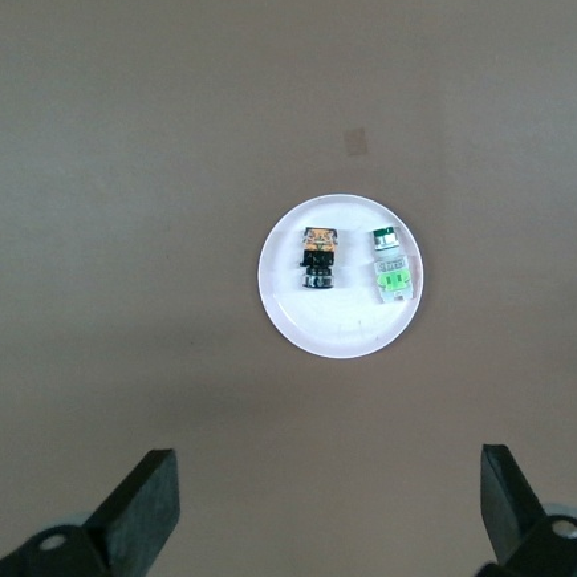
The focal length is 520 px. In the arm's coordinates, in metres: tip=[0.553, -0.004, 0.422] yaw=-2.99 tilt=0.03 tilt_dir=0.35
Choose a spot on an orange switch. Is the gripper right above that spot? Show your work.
Orange switch: pixel (319, 260)
Where the gripper would land: (366, 283)
Error right in the picture ≈ -0.051 m
Error up in the picture ≈ 0.030 m
Picture right, in the arm's axes = (cos(yaw), sin(yaw)) = (cos(-2.99), sin(-2.99)) = (-0.989, -0.151)
Picture up, in the arm's axes = (-sin(yaw), cos(yaw)) = (0.151, -0.989)
Move = error right × picture right + error up × picture up = -0.051 × (-0.989, -0.151) + 0.030 × (0.151, -0.989) = (0.055, -0.022) m
New position = tip + move = (0.553, -0.004) + (0.055, -0.022) = (0.608, -0.026) m
Distance to move = √(0.055² + (-0.022)²) = 0.059 m
Lined up (within 0.02 m)? 0.059 ≥ 0.02, so no
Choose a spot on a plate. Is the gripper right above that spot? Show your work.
Plate: pixel (334, 341)
Where the gripper would land: (366, 283)
Error right in the picture ≈ -0.038 m
Error up in the picture ≈ -0.066 m
Picture right, in the arm's axes = (cos(yaw), sin(yaw)) = (cos(-2.99), sin(-2.99)) = (-0.989, -0.151)
Picture up, in the arm's axes = (-sin(yaw), cos(yaw)) = (0.151, -0.989)
Move = error right × picture right + error up × picture up = -0.038 × (-0.989, -0.151) + (-0.066) × (0.151, -0.989) = (0.028, 0.071) m
New position = tip + move = (0.553, -0.004) + (0.028, 0.071) = (0.581, 0.067) m
Distance to move = √(0.028² + 0.071²) = 0.076 m
Lined up (within 0.02 m)? 0.076 ≥ 0.02, so no
